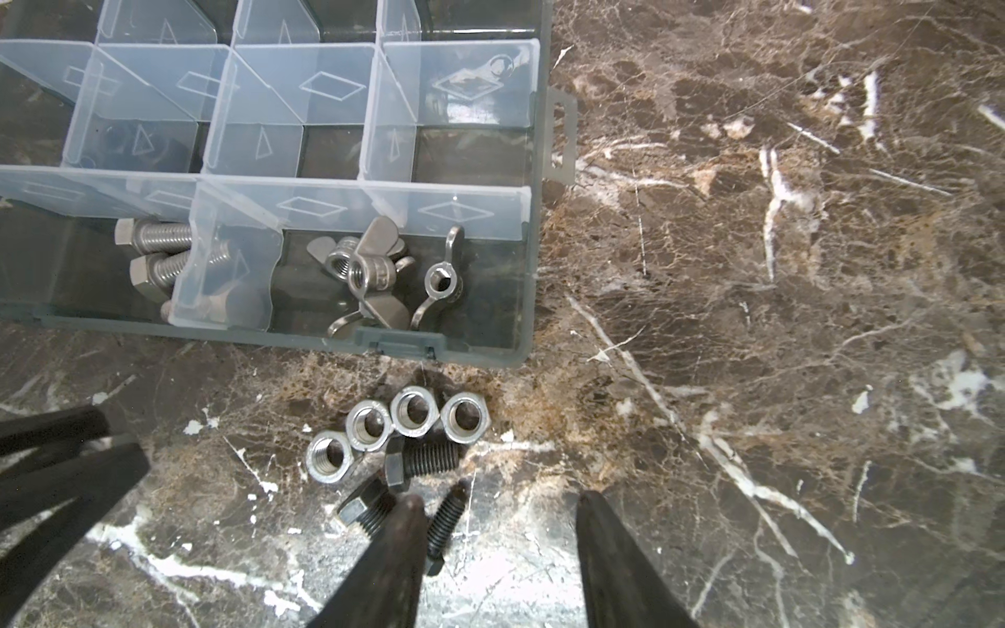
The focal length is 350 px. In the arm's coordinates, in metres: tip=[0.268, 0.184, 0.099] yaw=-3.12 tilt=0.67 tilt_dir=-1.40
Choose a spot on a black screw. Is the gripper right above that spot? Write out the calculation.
Black screw: at (445, 522)
Where the gripper would land: (519, 450)
Gap right in the image ≈ -0.035 m
Gap up in the image ≈ -0.029 m
Image right, in the arm's axes = (cos(yaw), sin(yaw)) = (cos(-3.12), sin(-3.12)) = (-1.000, -0.022)
Image up, in the arm's axes = (-sin(yaw), cos(yaw)) = (0.022, -1.000)
Move = gap right × image right + gap up × image up = -0.035 × (-1.000, -0.022) + (-0.029) × (0.022, -1.000) = (0.034, 0.030) m
New position = tip + move = (0.268, 0.184) + (0.034, 0.030) = (0.302, 0.214) m
Distance to move = √(0.034² + 0.030²) = 0.045 m
Lined up (within 0.02 m)? 0.045 ≥ 0.02, so no
